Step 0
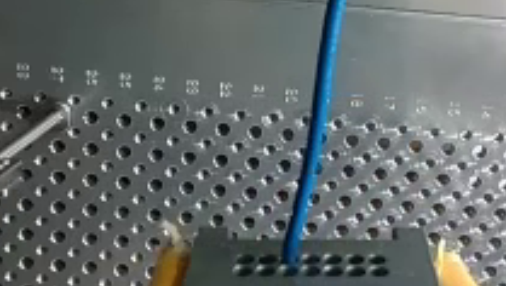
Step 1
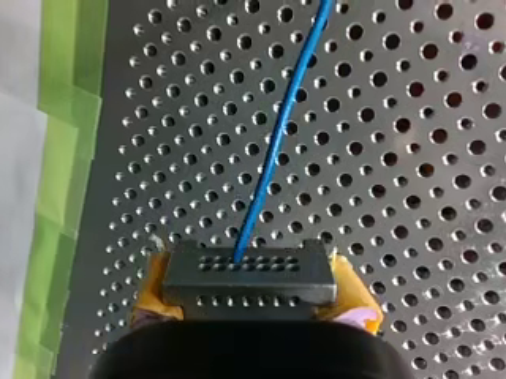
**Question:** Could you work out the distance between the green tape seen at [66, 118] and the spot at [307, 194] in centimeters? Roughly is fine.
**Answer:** approximately 18 cm

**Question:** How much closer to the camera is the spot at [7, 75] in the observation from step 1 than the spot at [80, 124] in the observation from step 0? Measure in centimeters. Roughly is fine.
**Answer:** 11 cm

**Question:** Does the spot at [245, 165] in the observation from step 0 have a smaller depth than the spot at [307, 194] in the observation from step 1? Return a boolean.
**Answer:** false

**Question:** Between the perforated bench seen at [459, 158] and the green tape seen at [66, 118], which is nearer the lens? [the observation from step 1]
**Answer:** the perforated bench

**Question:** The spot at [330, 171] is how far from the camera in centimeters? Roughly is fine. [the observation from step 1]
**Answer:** approximately 29 cm

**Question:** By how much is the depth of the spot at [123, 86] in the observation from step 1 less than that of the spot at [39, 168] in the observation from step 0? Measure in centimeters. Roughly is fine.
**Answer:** 15 cm

